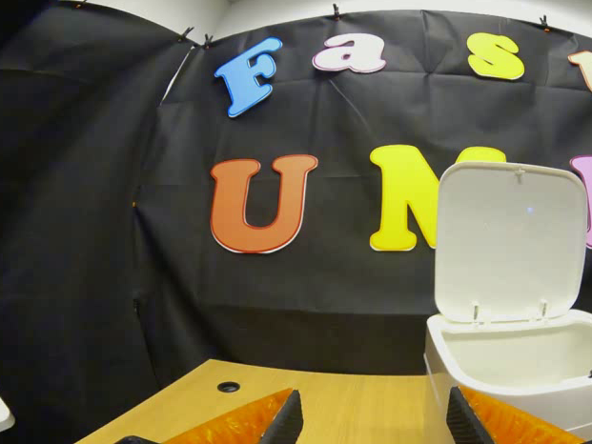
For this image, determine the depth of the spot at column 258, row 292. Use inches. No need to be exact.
29
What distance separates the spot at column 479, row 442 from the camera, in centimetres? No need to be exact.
7
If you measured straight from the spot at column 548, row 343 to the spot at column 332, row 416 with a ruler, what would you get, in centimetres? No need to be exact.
40
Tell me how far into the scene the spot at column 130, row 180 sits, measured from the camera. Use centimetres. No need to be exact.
80
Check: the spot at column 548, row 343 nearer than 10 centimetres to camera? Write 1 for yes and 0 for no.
0
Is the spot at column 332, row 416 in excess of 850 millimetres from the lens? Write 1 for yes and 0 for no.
0
